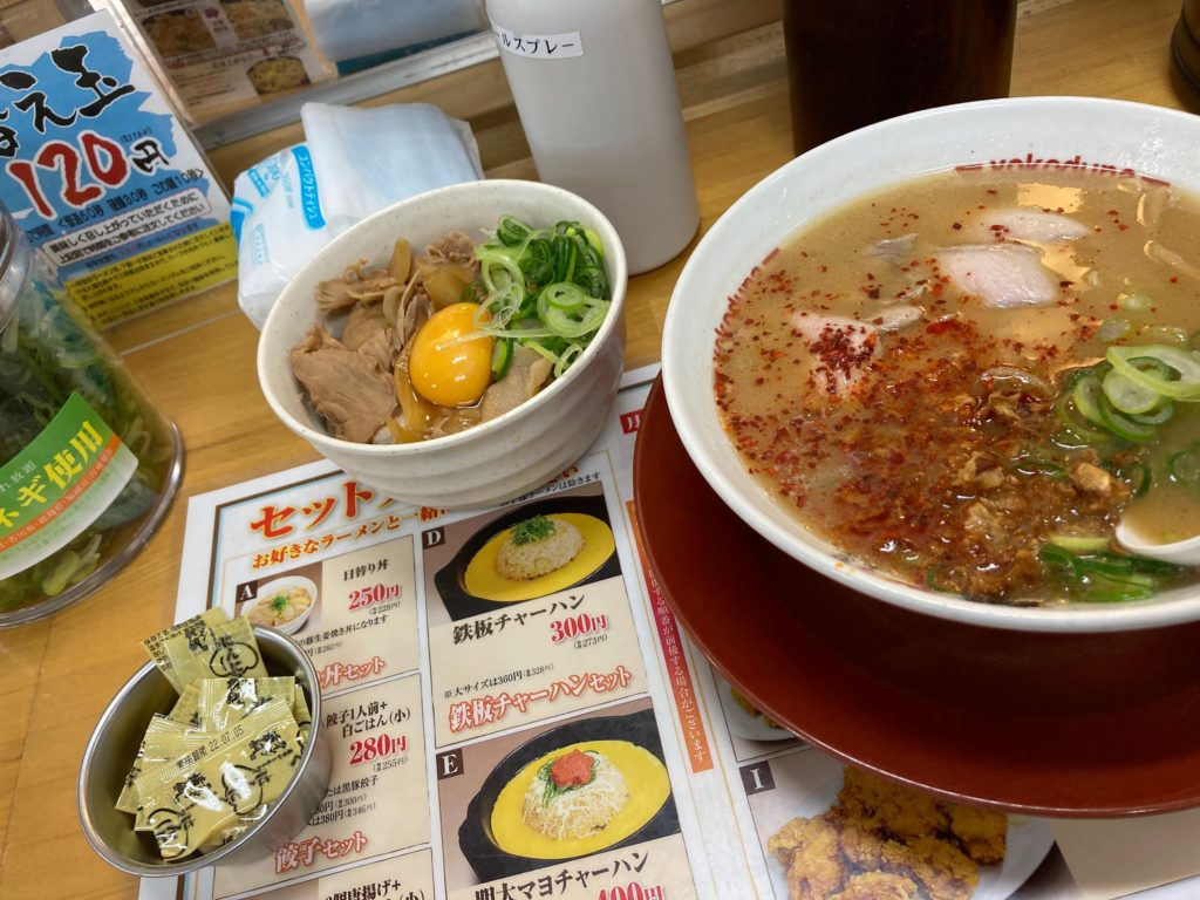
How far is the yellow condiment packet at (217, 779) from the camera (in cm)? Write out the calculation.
Opposite edges: (135, 827), (298, 735)
Physical size ≈ 5.5 cm
Apparent size = √((298 − 135)² + (827 − 735)²) = 187 px
Focal length ≈ 960 px
Depth = focal length × physical size / apparent size = 960 × 5.5 / 187 = 28.2 cm
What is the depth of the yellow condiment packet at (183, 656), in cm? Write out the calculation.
Opposite edges: (154, 664), (228, 617)
Physical size ≈ 2.8 cm
Apparent size = √((228 − 154)² + (664 − 617)²) = 88 px
Depth = focal length × physical size / apparent size = 960 × 2.8 / 88 = 30.5 cm
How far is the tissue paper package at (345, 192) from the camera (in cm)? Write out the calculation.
Opposite edges: (236, 297), (474, 137)
Physical size ≈ 12.7 cm
Apparent size = √((474 − 236)² + (297 − 137)²) = 287 px
Depth = focal length × physical size / apparent size = 960 × 12.7 / 287 = 42.5 cm
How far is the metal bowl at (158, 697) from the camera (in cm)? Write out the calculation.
Opposite edges: (81, 759), (332, 758)
Physical size ≈ 7.5 cm
Apparent size = √((332 − 81)² + (759 − 758)²) = 251 px
Depth = focal length × physical size / apparent size = 960 × 7.5 / 251 = 28.7 cm
